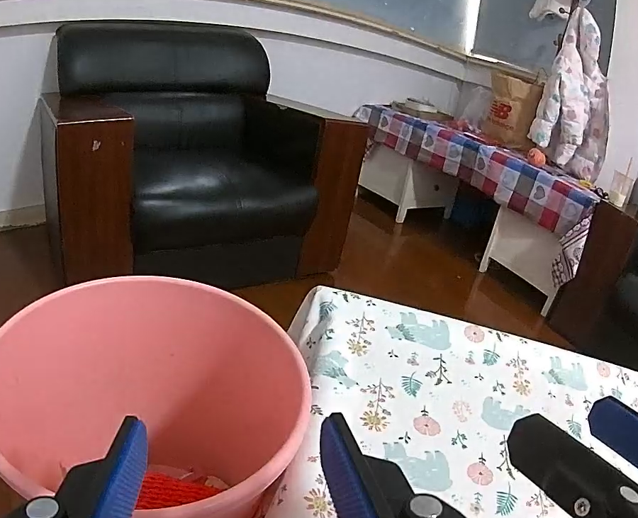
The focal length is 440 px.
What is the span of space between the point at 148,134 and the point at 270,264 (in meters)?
0.597

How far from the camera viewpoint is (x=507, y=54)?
2.315 metres

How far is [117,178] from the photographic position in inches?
36.90

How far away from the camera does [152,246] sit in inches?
41.92

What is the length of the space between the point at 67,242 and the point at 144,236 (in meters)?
0.195

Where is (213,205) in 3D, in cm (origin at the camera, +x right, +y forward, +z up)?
(-27.5, 112.5, 14.5)

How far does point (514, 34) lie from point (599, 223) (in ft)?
4.989

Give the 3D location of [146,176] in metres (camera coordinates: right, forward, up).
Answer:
(-0.455, 1.103, 0.232)

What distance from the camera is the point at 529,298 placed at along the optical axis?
1.786 meters

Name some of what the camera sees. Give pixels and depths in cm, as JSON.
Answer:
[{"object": "brown paper bag", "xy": [512, 107], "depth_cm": 187.8}, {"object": "black leather armchair", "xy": [197, 147], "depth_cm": 144.1}, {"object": "pink bucket", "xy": [141, 375], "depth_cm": 36.9}, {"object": "pale padded jacket", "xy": [571, 96], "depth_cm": 161.3}, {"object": "checked cloth", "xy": [486, 161], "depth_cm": 175.5}]

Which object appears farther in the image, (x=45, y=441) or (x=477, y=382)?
(x=477, y=382)

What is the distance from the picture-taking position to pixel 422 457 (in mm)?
290

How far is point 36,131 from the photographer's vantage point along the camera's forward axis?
137.2 cm

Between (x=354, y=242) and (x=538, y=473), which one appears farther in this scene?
(x=354, y=242)

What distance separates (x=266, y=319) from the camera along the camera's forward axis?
0.332 m

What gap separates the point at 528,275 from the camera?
68.09 inches

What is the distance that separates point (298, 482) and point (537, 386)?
0.930ft

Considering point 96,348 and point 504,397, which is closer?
point 96,348
